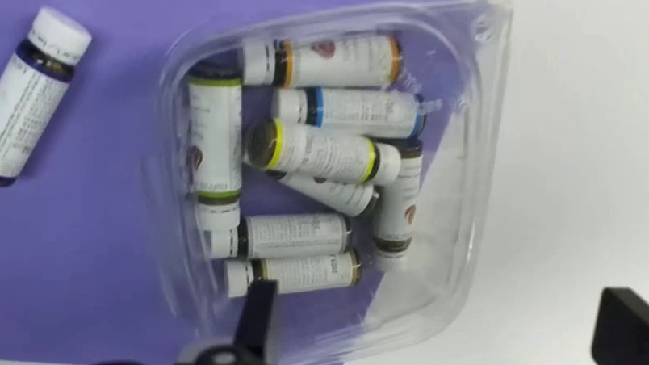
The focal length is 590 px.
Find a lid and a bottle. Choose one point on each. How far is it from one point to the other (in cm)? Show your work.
Lid: pixel (59, 35), depth ≈ 24.3 cm
Bottle: pixel (38, 74), depth ≈ 24.4 cm
Offset across the image ≈ 1.8 cm
Depth offset = 24.4 - 24.3 = 0.1 cm
Total distance = √(offset across the image² + depth offset²) = √(1.8² + 0.1²) = 1.8 cm
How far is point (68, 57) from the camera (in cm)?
24.7
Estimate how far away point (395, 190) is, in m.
0.323
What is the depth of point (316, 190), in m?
0.307
